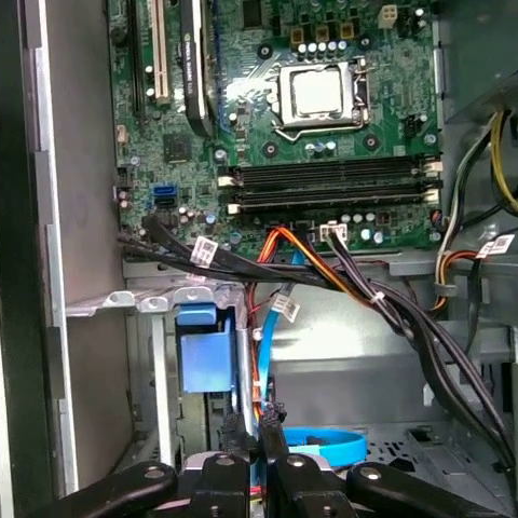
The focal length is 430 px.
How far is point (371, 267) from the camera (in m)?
0.331
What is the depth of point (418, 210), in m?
0.319
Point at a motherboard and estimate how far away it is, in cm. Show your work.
Location: (266, 113)
Opposite edges: (116, 128), (438, 128)
Apparent span = 438 - 116 = 322 px
Physical span ≈ 24.3 cm
Depth = focal length · physical span / apparent span = 430 · 24.3 / 322 = 32.5 cm
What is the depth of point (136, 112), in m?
0.327
